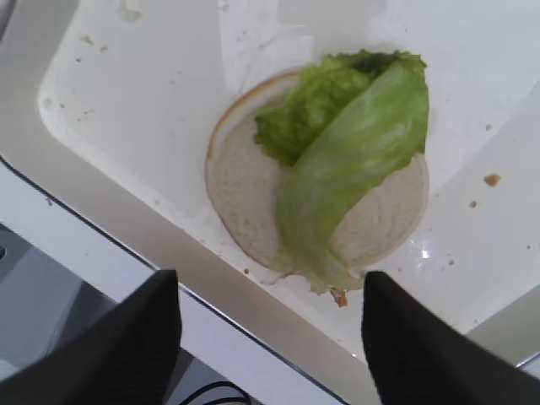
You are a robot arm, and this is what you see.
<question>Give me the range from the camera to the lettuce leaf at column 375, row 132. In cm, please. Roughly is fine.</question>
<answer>14</answer>
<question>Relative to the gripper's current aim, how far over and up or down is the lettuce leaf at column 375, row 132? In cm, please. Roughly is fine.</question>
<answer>right: 4, up: 4</answer>
